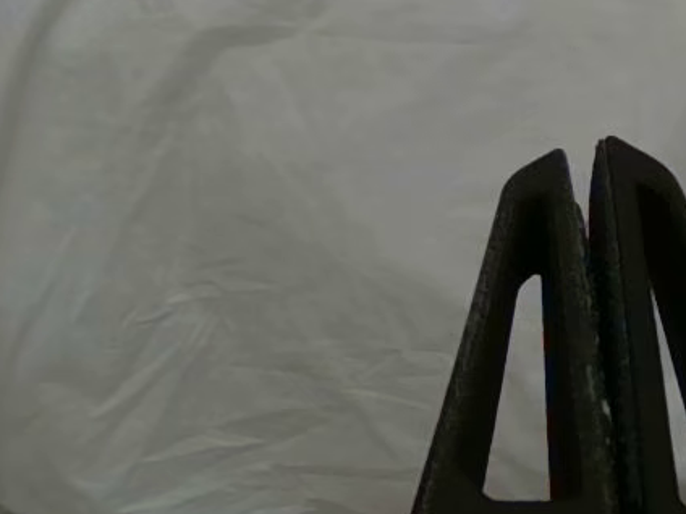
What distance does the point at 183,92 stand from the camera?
21.43 inches

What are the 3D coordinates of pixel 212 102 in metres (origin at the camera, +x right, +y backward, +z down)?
(-0.063, -0.541, -0.078)

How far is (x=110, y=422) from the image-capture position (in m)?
0.615

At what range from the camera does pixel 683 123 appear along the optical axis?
471 mm

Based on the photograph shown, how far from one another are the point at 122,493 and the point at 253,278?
0.163m

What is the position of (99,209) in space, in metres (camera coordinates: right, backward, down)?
(-0.124, -0.573, -0.026)

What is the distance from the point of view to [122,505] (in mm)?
632

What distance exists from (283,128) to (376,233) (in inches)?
2.78

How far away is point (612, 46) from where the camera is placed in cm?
48.2

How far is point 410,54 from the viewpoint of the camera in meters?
0.510

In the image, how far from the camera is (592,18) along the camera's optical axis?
486 millimetres

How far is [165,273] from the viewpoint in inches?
22.81

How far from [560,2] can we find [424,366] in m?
0.189

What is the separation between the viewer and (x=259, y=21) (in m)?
0.530

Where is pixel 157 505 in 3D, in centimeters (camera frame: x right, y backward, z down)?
(-10.4, -63.0, 14.2)

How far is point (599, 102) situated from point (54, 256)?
0.976 feet
